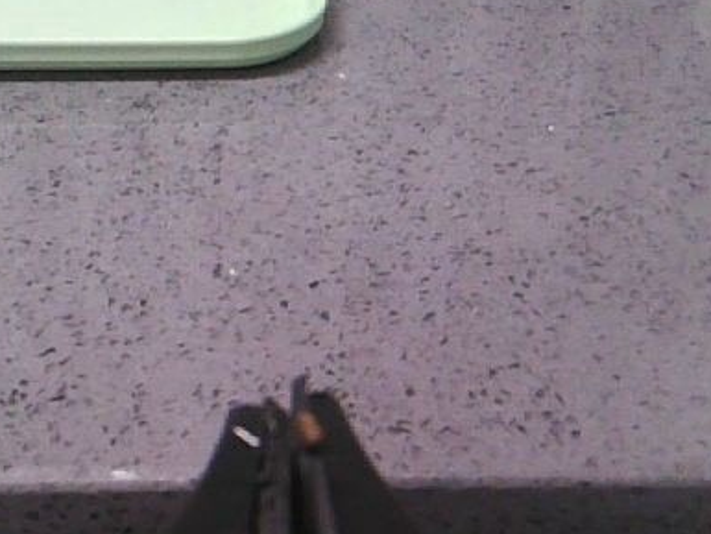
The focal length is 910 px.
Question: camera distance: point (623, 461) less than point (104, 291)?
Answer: yep

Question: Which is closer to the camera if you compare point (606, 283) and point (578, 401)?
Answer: Looks like point (578, 401).

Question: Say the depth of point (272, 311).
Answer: Approximately 8.2 inches.

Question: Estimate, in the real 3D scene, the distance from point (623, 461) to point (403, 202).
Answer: That's roughly 3.6 inches.

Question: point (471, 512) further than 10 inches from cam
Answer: nope

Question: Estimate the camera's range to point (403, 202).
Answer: It's 9.6 inches away.

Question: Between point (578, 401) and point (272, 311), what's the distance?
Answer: Best guess: 2.7 inches.

